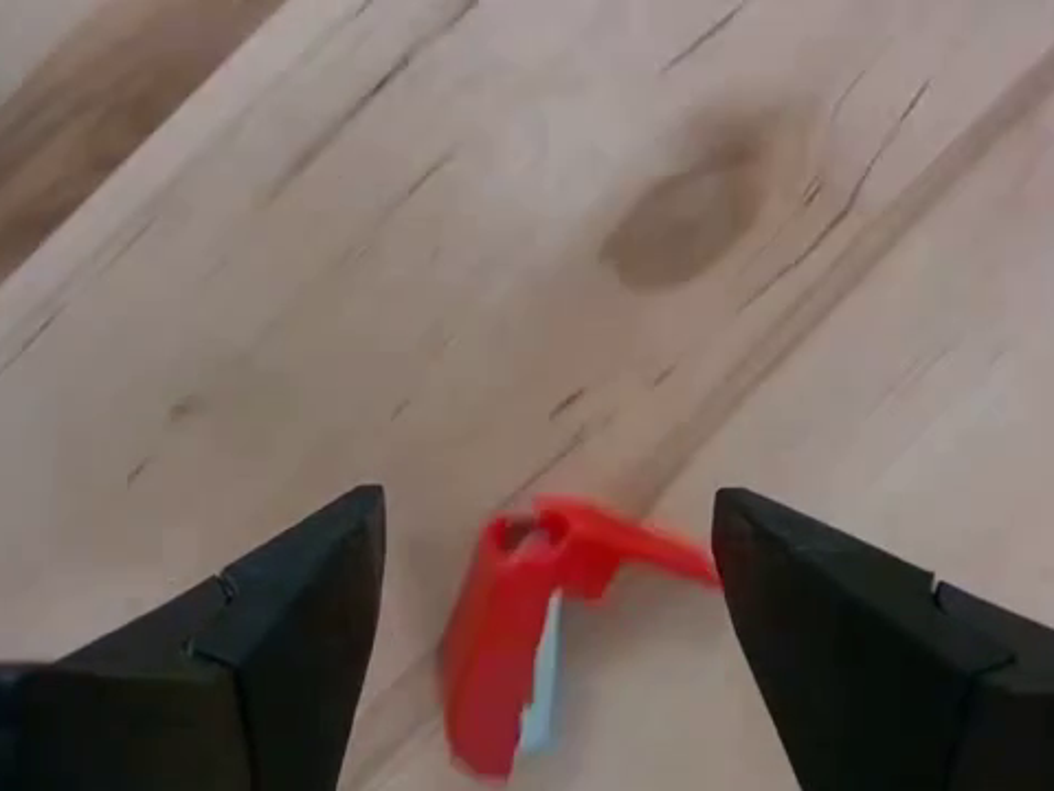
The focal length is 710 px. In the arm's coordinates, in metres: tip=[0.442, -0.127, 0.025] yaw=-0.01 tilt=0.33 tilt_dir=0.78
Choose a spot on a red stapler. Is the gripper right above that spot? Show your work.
Red stapler: at (534, 627)
Spot straight below the gripper: (543, 521)
Gap right in the picture ≈ -0.003 m
Gap up in the picture ≈ -0.016 m
Picture right, in the arm's axes = (cos(yaw), sin(yaw)) = (cos(-0.01), sin(-0.01)) = (1.000, -0.010)
Picture up, in the arm's axes = (-sin(yaw), cos(yaw)) = (0.010, 1.000)
Move = gap right × picture right + gap up × picture up = -0.003 × (1.000, -0.010) + (-0.016) × (0.010, 1.000) = (-0.003, -0.016) m
Target = tip + move = (0.442, -0.127) + (-0.003, -0.016) = (0.439, -0.143) m
Distance to move = √((-0.003)² + (-0.016)²) = 0.016 m
Lined up (within 0.02 m)? 0.016 < 0.02, so yes
